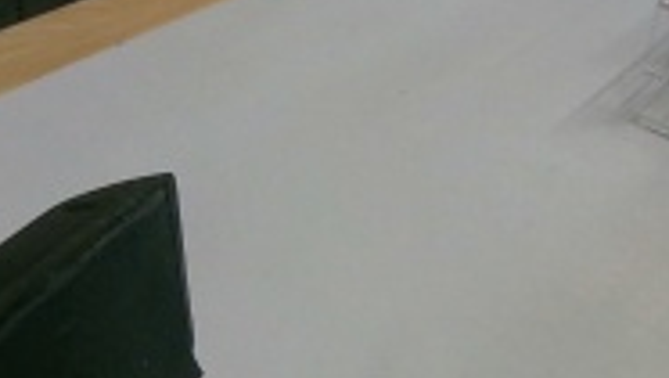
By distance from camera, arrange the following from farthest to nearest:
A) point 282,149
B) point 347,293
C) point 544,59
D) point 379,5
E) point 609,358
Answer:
1. point 379,5
2. point 544,59
3. point 282,149
4. point 347,293
5. point 609,358

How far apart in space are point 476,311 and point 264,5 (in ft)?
0.89

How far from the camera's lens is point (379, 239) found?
337mm

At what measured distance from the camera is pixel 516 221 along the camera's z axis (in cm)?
34.0

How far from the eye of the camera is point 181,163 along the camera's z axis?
38.5 cm

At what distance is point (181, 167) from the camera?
0.38 meters

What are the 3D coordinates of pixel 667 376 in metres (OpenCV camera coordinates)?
(0.122, 0.069, 0.271)

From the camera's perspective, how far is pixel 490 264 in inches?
12.64

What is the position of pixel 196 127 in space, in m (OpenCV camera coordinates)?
(-0.065, -0.030, 0.405)

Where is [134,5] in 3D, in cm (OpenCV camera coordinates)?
(-12.6, -12.0, 54.4)

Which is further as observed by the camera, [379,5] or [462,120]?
[379,5]

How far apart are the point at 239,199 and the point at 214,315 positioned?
65 millimetres

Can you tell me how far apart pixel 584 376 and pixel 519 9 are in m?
0.28

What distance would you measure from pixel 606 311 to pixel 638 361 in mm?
26

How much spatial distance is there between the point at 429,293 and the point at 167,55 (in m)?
0.22

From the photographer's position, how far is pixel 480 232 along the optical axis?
336 mm

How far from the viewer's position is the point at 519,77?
424 millimetres

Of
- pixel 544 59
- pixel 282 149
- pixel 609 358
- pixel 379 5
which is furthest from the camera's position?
pixel 379 5

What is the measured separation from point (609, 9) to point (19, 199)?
34.7cm

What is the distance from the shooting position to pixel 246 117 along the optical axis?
1.345ft

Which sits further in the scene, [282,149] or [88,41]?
[88,41]

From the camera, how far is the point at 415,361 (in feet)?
0.95

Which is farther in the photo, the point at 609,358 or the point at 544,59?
the point at 544,59
